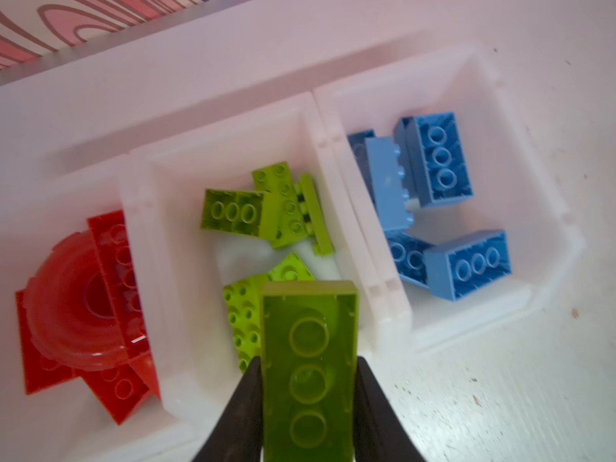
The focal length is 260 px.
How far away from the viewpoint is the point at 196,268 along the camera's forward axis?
18.4 cm

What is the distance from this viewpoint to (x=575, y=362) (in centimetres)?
21.6

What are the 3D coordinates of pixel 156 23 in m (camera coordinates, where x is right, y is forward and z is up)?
(-0.170, 0.286, 0.218)

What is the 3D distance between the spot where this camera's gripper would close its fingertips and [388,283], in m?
0.07

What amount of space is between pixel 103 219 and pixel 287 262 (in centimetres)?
13.5

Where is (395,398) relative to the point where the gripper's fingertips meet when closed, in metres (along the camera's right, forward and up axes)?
(0.072, 0.117, -0.077)

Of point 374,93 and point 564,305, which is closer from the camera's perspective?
point 374,93

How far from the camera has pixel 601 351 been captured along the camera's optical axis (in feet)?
0.71

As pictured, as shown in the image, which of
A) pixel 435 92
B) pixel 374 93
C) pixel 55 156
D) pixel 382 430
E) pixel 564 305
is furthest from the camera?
pixel 55 156

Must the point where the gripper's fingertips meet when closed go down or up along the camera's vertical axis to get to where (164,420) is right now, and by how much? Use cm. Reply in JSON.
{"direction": "down", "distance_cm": 7.0}

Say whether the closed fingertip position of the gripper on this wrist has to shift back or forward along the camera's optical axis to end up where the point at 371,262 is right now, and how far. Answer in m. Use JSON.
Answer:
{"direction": "forward", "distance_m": 0.055}

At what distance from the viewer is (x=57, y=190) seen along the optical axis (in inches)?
6.33

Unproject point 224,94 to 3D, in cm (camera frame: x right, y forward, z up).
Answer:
(-8.3, 25.6, 12.8)

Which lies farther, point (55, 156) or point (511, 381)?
point (55, 156)

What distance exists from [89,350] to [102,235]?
0.07m

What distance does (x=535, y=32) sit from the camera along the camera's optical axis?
264 mm

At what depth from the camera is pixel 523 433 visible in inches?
8.19

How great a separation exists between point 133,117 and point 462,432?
39.0cm

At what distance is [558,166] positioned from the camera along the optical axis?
0.24m

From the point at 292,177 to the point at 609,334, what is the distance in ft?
0.96

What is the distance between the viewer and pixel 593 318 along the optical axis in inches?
8.69

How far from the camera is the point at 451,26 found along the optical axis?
266 millimetres

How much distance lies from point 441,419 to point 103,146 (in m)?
0.38

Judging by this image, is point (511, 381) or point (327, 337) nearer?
point (327, 337)

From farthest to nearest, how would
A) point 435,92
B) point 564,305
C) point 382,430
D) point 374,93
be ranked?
1. point 564,305
2. point 435,92
3. point 374,93
4. point 382,430

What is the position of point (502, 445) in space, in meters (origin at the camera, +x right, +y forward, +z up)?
(0.153, 0.207, -0.157)

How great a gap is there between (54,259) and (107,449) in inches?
4.83
